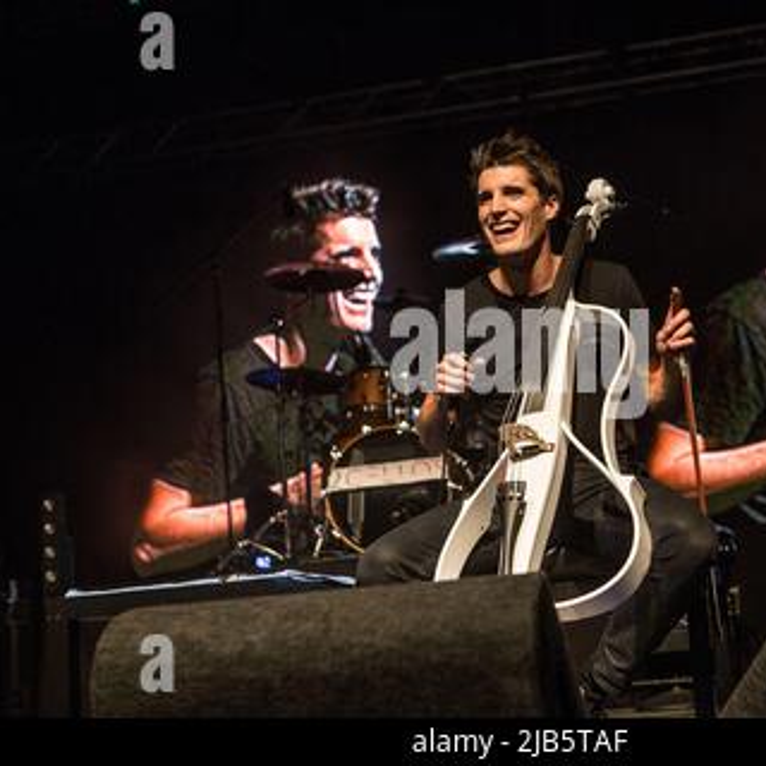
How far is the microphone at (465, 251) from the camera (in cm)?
671.1
